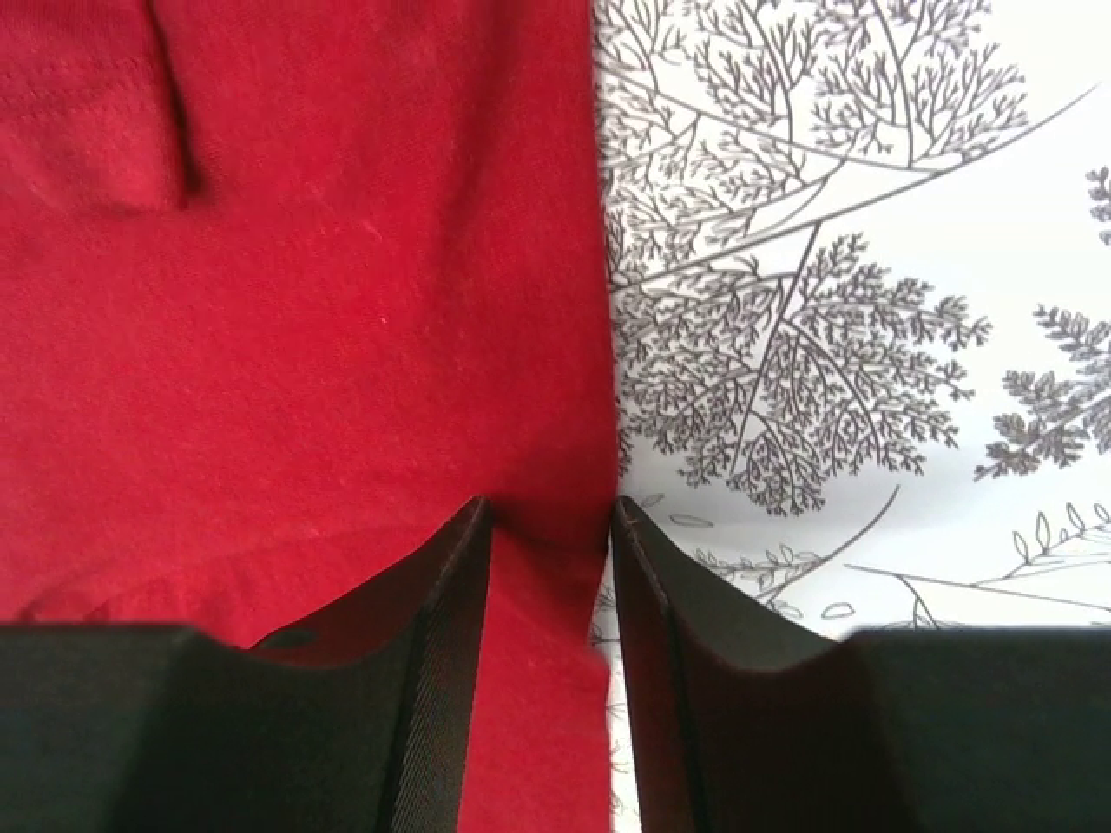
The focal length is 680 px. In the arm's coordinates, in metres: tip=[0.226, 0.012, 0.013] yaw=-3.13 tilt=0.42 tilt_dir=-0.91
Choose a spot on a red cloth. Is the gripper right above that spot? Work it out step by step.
Red cloth: pixel (268, 377)
Spot straight below the gripper: (552, 506)
Error right in the image ≈ -0.066 m
Error up in the image ≈ 0.024 m
Image right, in the arm's axes = (cos(yaw), sin(yaw)) = (cos(-3.13), sin(-3.13)) = (-1.000, -0.012)
Image up, in the arm's axes = (-sin(yaw), cos(yaw)) = (0.012, -1.000)
Move = error right × image right + error up × image up = -0.066 × (-1.000, -0.012) + 0.024 × (0.012, -1.000) = (0.066, -0.023) m
New position = tip + move = (0.226, 0.012) + (0.066, -0.023) = (0.292, -0.011) m
Length of the move = √(0.066² + (-0.023)²) = 0.070 m
Lined up (within 0.02 m)? 0.070 ≥ 0.02, so no
